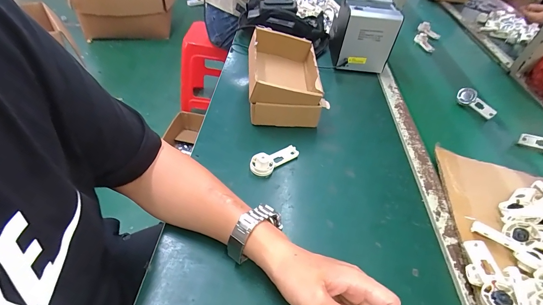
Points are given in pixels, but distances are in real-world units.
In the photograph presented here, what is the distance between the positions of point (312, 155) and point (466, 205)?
260 millimetres

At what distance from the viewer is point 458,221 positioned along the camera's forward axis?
0.44m

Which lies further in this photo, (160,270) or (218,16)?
(218,16)

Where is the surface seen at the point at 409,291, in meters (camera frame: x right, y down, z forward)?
(0.177, 0.179, 0.366)

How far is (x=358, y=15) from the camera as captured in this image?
66.7 cm

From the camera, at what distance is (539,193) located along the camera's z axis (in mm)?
488

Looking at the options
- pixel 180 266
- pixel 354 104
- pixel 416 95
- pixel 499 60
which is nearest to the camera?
pixel 180 266

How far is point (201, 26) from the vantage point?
1.41 metres

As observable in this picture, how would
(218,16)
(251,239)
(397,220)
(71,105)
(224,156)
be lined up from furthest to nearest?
(218,16) → (224,156) → (397,220) → (251,239) → (71,105)

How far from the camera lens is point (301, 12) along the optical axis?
3.105 feet

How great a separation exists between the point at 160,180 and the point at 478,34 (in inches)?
52.77

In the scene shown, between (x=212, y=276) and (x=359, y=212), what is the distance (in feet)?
0.77

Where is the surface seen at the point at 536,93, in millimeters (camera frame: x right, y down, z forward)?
(752, -166, 826)

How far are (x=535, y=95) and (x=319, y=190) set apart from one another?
0.78 meters

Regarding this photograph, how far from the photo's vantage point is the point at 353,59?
726mm

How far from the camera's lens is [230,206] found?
1.160ft

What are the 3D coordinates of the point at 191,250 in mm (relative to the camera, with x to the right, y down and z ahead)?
(-108, 132, 376)

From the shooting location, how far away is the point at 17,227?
0.697 feet

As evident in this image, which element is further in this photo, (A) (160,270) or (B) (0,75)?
(A) (160,270)

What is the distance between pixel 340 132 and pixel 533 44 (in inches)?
29.64

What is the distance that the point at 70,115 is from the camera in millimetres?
265

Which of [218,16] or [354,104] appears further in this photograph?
[218,16]

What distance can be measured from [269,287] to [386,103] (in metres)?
0.50
